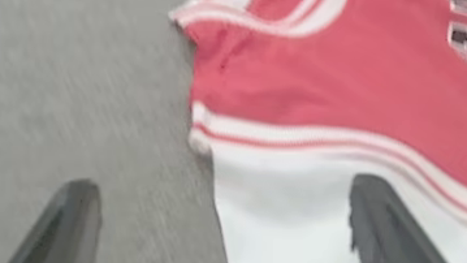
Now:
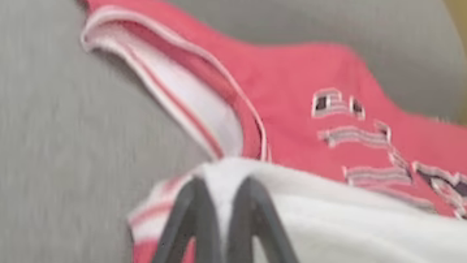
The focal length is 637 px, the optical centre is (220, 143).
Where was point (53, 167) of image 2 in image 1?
out of view
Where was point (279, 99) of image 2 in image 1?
out of view
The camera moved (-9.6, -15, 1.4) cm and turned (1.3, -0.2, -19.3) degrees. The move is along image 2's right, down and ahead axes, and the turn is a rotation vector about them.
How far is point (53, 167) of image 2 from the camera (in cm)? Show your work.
Match in image 1: out of view, so can't triangulate
Depth by eye ≈ 23.1 cm
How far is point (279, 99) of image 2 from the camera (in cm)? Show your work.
Match in image 1: out of view, so can't triangulate
Depth by eye ≈ 33.0 cm
